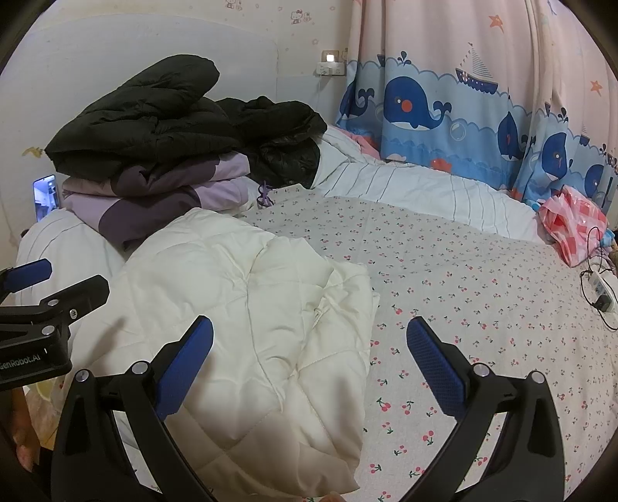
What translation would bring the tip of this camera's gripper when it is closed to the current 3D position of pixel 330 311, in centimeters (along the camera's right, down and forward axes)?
(2.1, 2.5, 10.0)

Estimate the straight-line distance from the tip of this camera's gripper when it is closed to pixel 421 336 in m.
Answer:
0.062

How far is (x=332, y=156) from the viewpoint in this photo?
2.573ft

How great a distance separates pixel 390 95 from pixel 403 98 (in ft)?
0.183

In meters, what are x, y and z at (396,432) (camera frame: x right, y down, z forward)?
(0.088, 0.182, 0.169)

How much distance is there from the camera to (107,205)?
0.259 m

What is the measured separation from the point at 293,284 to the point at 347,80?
100.3 cm

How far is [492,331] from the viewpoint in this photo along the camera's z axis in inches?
9.98

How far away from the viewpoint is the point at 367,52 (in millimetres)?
710

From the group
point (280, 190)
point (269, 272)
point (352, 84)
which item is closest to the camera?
point (269, 272)

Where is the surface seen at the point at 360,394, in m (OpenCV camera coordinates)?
(0.041, 0.115, 0.157)

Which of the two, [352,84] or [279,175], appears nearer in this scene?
[279,175]

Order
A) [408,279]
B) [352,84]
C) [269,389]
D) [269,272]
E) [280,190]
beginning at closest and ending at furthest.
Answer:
[269,389]
[269,272]
[408,279]
[280,190]
[352,84]

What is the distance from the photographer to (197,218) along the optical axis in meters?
0.260

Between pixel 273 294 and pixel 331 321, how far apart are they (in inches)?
2.56

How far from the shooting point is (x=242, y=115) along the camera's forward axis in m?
0.570

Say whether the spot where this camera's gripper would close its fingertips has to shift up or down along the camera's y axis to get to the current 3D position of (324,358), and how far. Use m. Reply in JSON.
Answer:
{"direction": "down", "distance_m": 0.052}

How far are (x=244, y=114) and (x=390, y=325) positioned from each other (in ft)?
2.051

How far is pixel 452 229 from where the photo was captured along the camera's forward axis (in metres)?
0.535

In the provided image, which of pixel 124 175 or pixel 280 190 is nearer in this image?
pixel 124 175

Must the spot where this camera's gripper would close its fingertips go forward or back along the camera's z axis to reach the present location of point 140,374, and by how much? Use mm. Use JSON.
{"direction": "back", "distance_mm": 74}

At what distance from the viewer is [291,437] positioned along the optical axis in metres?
0.102

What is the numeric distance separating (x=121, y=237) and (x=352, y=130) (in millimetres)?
1001

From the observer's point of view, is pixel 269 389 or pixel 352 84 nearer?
pixel 269 389

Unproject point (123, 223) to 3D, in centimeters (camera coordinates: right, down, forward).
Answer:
(-26.3, -3.7, 25.7)

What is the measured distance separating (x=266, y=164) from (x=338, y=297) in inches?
20.20

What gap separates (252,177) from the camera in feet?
2.107
